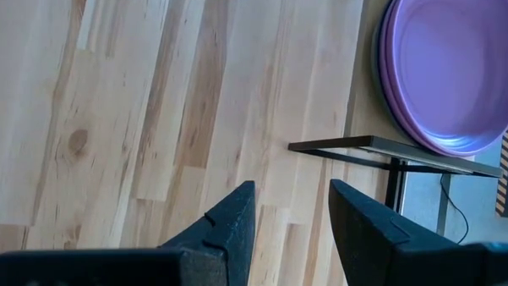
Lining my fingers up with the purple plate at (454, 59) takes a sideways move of 20 centimetres right.
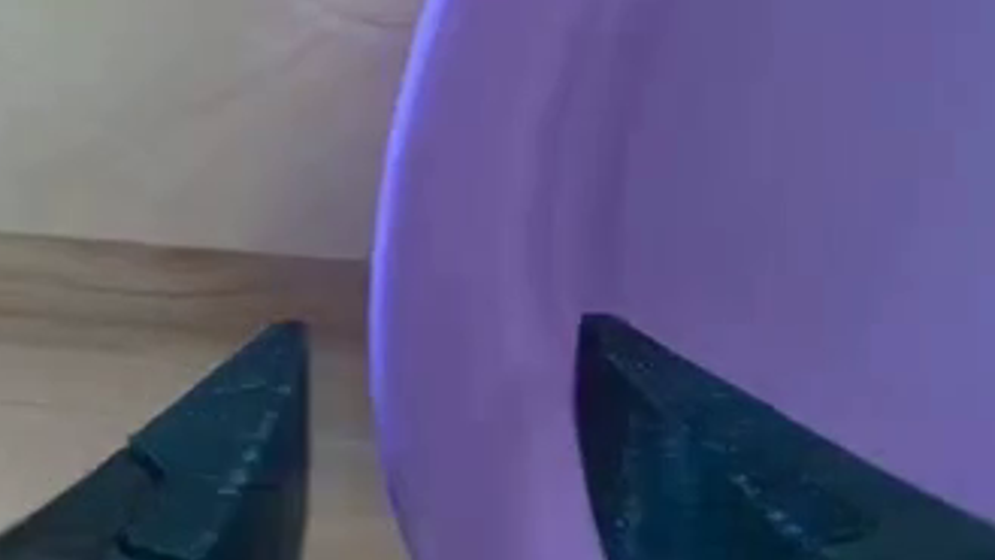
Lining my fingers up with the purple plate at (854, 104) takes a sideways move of 5 centimetres right.
